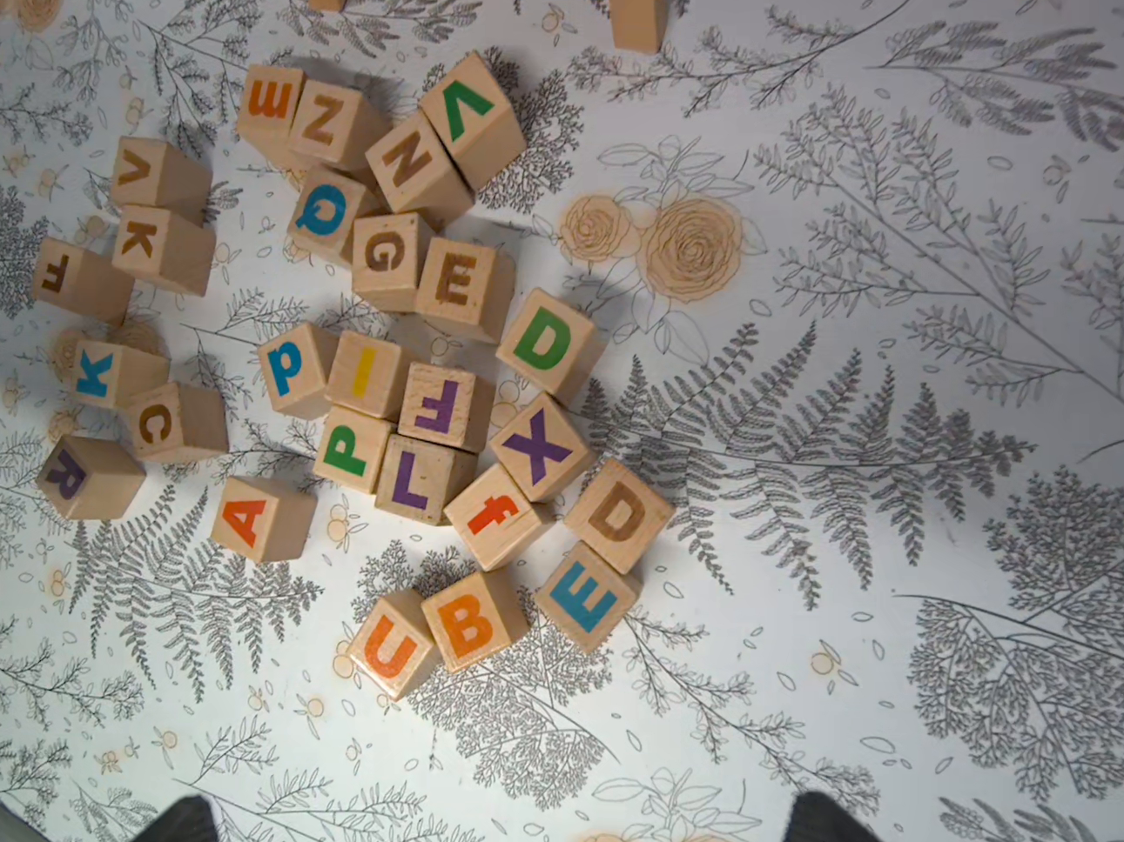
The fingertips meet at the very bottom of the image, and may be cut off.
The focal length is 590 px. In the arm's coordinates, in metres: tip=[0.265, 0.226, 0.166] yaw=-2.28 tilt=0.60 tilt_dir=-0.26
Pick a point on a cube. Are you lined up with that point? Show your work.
Cube: pixel (477, 618)
Spot straight below the gripper: (603, 651)
Error right in the image ≈ -0.045 m
Error up in the image ≈ 0.015 m
Image right, in the arm's axes = (cos(yaw), sin(yaw)) = (cos(-2.28), sin(-2.28)) = (-0.651, -0.759)
Image up, in the arm's axes = (-sin(yaw), cos(yaw)) = (0.759, -0.651)
Move = error right · image right + error up · image up = -0.045 · (-0.651, -0.759) + 0.015 · (0.759, -0.651) = (0.041, 0.024) m
Goal = tip + move = (0.265, 0.226) + (0.041, 0.024) = (0.306, 0.250) m
Distance to move = √(0.041² + 0.024²) = 0.048 m
Lined up (within 0.02 m)? 0.048 ≥ 0.02, so no
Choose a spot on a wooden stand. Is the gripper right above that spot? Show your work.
Wooden stand: pixel (634, 35)
Spot straight below the gripper: (603, 651)
Error right in the image ≈ 0.015 m
Error up in the image ≈ 0.237 m
Image right, in the arm's axes = (cos(yaw), sin(yaw)) = (cos(-2.28), sin(-2.28)) = (-0.651, -0.759)
Image up, in the arm's axes = (-sin(yaw), cos(yaw)) = (0.759, -0.651)
Move = error right · image right + error up · image up = 0.015 · (-0.651, -0.759) + 0.237 · (0.759, -0.651) = (0.170, -0.166) m
Goal = tip + move = (0.265, 0.226) + (0.170, -0.166) = (0.435, 0.060) m
Distance to move = √(0.170² + (-0.166)²) = 0.238 m
Lined up (within 0.02 m)? 0.238 ≥ 0.02, so no
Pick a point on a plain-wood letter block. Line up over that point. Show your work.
Plain-wood letter block: pixel (616, 517)
Spot straight below the gripper: (603, 651)
Error right in the image ≈ 0.009 m
Error up in the image ≈ 0.051 m
Image right, in the arm's axes = (cos(yaw), sin(yaw)) = (cos(-2.28), sin(-2.28)) = (-0.651, -0.759)
Image up, in the arm's axes = (-sin(yaw), cos(yaw)) = (0.759, -0.651)
Move = error right · image right + error up · image up = 0.009 · (-0.651, -0.759) + 0.051 · (0.759, -0.651) = (0.033, -0.040) m
Goal = tip + move = (0.265, 0.226) + (0.033, -0.040) = (0.298, 0.186) m
Distance to move = √(0.033² + (-0.040)²) = 0.052 m
Lined up already (within 0.02 m)? 0.052 ≥ 0.02, so no
